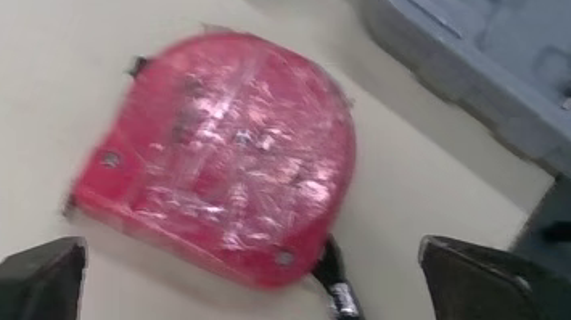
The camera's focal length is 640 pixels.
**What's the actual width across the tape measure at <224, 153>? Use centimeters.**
Looks like 5.5 cm.

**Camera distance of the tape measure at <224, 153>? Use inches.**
Close to 5.7 in.

